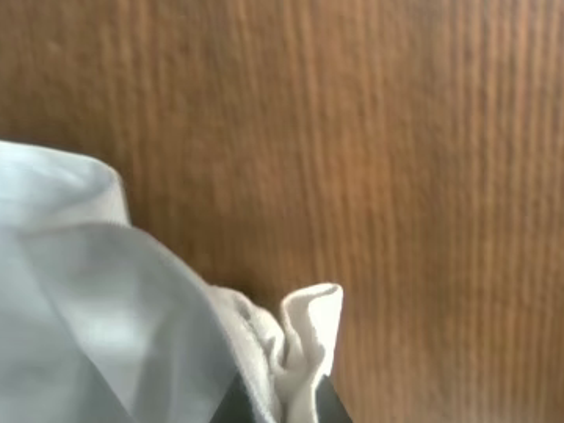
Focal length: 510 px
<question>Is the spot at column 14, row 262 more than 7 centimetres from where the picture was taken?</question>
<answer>Yep.</answer>
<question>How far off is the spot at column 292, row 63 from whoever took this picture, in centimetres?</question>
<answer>About 10.1 centimetres.</answer>
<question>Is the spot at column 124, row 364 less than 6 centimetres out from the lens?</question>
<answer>Nope.</answer>
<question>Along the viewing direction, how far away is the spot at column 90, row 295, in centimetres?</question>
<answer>About 10.9 centimetres.</answer>
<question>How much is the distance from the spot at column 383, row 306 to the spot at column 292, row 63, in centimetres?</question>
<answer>About 6.0 centimetres.</answer>
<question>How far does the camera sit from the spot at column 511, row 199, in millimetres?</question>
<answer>About 112 millimetres.</answer>
